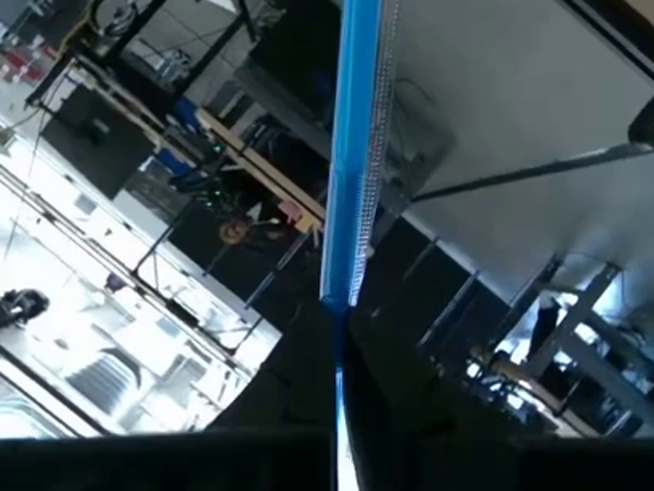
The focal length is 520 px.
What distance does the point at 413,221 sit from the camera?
4.158m

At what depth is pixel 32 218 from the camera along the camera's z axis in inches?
158.52

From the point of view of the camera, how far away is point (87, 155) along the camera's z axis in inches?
129.30

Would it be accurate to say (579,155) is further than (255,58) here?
No

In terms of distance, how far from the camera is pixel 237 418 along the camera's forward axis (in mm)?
61

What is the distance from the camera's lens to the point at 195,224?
3.703 metres

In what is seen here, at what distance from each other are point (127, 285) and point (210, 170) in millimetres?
1375

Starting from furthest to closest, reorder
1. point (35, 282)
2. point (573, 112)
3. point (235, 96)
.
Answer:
point (35, 282) > point (235, 96) > point (573, 112)

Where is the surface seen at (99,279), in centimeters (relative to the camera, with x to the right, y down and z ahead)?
(-183.0, 27.1, 406.0)

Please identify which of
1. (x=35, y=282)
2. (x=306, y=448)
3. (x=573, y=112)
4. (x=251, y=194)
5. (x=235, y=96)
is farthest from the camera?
(x=35, y=282)

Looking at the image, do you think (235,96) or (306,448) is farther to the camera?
(235,96)

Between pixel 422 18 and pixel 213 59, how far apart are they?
141.7 cm

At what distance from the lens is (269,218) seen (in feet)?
11.545

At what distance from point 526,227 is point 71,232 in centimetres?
333.3

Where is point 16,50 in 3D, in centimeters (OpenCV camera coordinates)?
(-239.3, -150.4, 380.1)

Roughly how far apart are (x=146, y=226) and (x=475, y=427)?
3947mm

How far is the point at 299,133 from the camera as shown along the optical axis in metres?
2.723

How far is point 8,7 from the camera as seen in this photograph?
3702mm

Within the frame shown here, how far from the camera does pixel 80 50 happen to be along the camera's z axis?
3.096 meters

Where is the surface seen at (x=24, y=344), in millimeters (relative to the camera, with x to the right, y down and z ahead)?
(-2168, 712, 3575)

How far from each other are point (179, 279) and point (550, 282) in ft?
8.736

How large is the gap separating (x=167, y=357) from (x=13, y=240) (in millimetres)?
1514

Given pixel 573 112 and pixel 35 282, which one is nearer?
pixel 573 112
